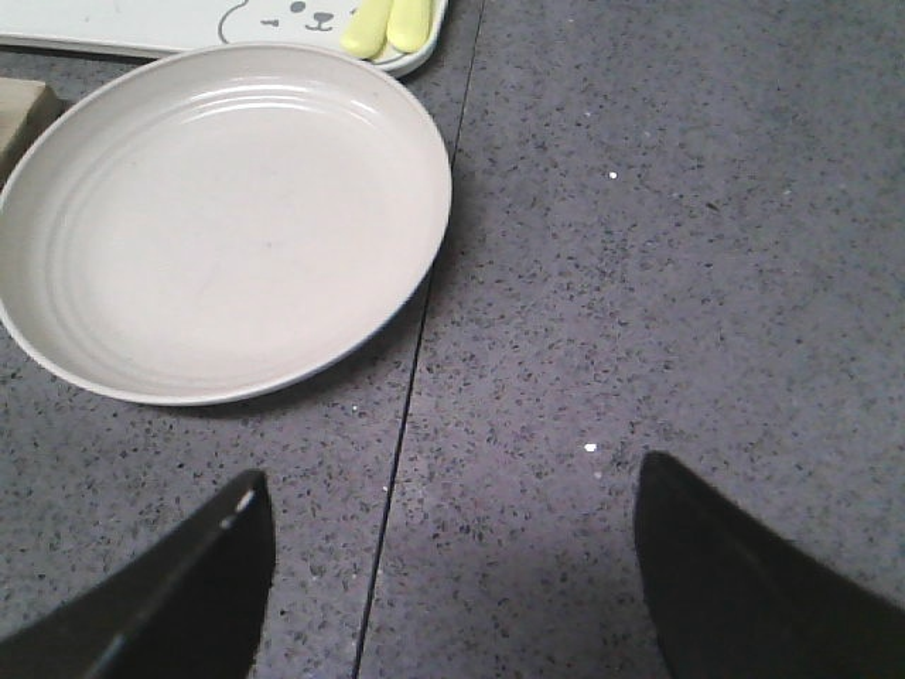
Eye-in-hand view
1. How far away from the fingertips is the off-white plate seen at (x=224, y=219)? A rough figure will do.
0.25m in a straight line.
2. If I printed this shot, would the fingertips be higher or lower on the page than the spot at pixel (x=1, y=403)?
In the shot, the fingertips appear lower than the spot at pixel (x=1, y=403).
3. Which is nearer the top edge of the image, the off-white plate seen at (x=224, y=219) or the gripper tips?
The off-white plate seen at (x=224, y=219) is closer to the top edge than the gripper tips.
